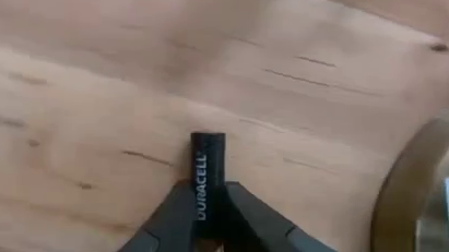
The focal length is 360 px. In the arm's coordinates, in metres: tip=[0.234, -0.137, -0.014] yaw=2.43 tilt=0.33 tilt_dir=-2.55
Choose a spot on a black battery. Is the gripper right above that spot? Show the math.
Black battery: pixel (207, 168)
Spot straight below the gripper: (210, 198)
Gap right in the picture ≈ -0.004 m
Gap up in the picture ≈ 0.010 m
Picture right, in the arm's axes = (cos(yaw), sin(yaw)) = (cos(2.43), sin(2.43)) = (-0.757, 0.653)
Picture up, in the arm's axes = (-sin(yaw), cos(yaw)) = (-0.653, -0.757)
Move = gap right × picture right + gap up × picture up = -0.004 × (-0.757, 0.653) + 0.010 × (-0.653, -0.757) = (-0.004, -0.010) m
Goal = tip + move = (0.234, -0.137) + (-0.004, -0.010) = (0.230, -0.147) m
Length of the move = √((-0.004)² + (-0.010)²) = 0.011 m
Lined up (within 0.02 m)? 0.011 < 0.02, so yes
